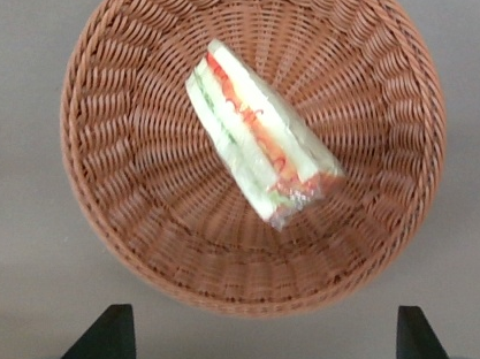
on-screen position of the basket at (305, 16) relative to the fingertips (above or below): above
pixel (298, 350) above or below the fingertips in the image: below
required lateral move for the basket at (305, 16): right
